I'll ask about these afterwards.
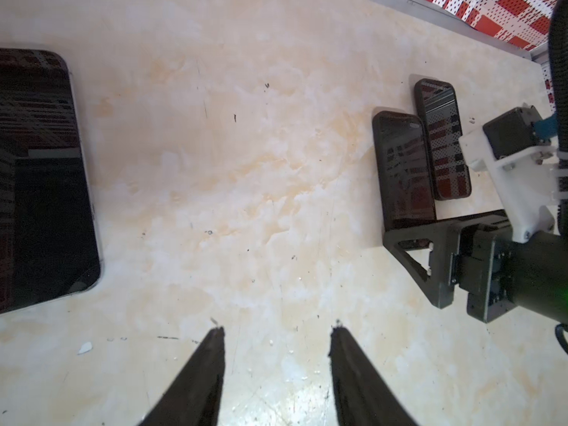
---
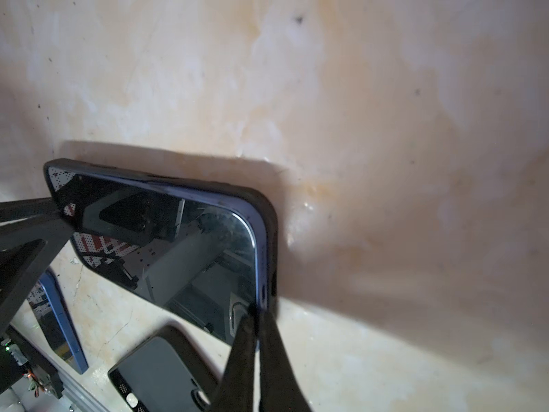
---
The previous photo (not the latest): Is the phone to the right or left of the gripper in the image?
right
